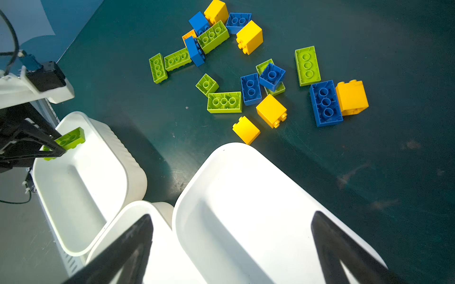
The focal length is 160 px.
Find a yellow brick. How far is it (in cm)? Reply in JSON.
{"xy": [270, 109], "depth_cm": 26.0}
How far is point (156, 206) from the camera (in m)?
0.255
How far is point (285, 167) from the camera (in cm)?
26.4
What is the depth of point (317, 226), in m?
0.089
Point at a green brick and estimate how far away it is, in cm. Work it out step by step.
Location: (305, 54)
Edge pixels: (297, 68), (317, 64)
Size in pixels = sqrt((317 - 297)^2 + (68 - 64)^2) = 20 px
Actual size: about 3.4 cm
Distance = focal length * actual size / size in pixels = 160 * 3.4 / 20 = 27.2 cm
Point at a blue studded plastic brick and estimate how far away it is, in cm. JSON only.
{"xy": [323, 93], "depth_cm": 26.1}
